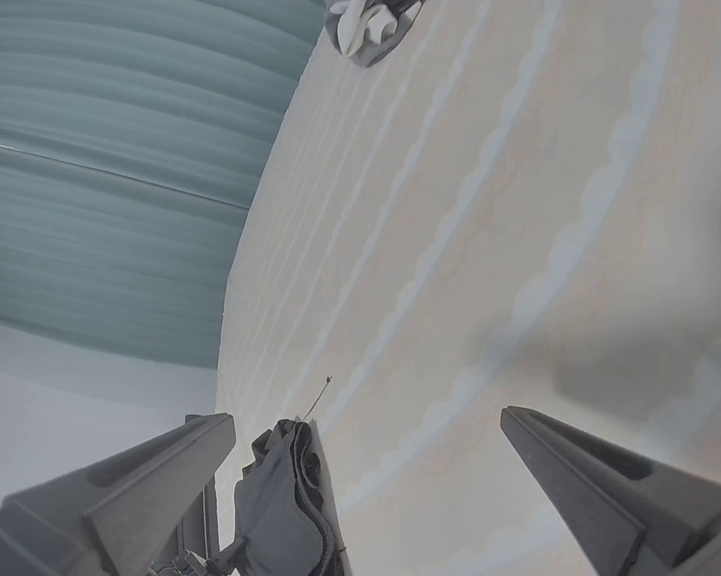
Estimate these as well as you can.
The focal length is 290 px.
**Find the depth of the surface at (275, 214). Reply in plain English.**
The z-distance from the camera to the surface at (275, 214) is 69.2 centimetres.

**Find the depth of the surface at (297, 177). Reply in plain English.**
The z-distance from the camera to the surface at (297, 177) is 57.1 centimetres.

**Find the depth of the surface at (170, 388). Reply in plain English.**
The z-distance from the camera to the surface at (170, 388) is 215.6 centimetres.

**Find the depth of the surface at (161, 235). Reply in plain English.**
The z-distance from the camera to the surface at (161, 235) is 159.5 centimetres.

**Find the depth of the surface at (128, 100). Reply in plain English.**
The z-distance from the camera to the surface at (128, 100) is 106.5 centimetres.

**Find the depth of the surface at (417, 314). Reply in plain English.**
The z-distance from the camera to the surface at (417, 314) is 18.9 centimetres.

